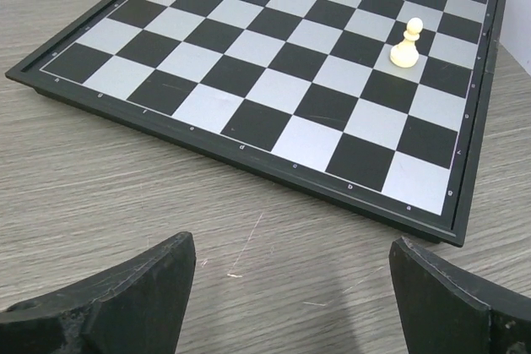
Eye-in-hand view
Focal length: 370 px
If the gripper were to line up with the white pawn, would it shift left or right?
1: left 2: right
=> 2
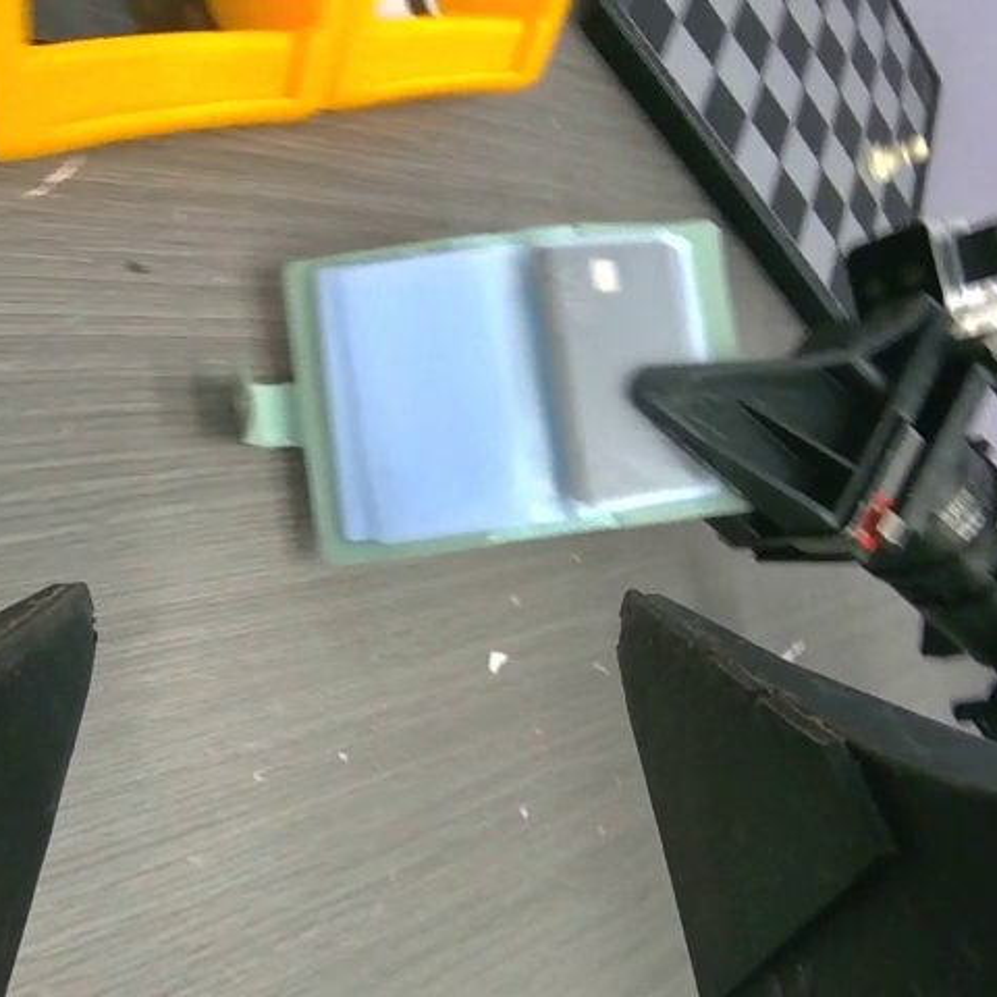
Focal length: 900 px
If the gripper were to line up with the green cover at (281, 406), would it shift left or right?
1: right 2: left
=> 2
